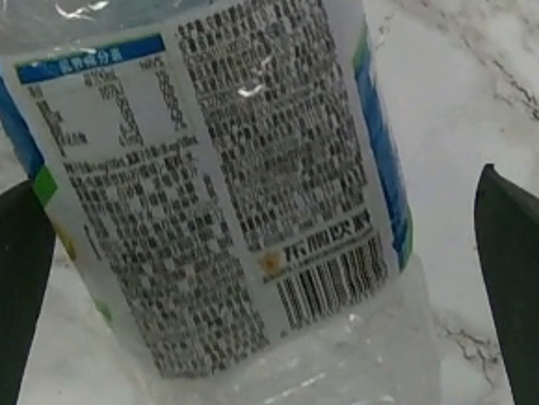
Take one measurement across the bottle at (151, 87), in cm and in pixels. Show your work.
Real size ≈ 5.9 cm
Opposite edges: (6, 131), (363, 23)
Size in the image = √((363 − 6)² + (131 − 23)²) = 373 px
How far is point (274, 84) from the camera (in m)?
0.112
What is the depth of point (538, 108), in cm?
22.1
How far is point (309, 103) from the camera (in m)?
0.116
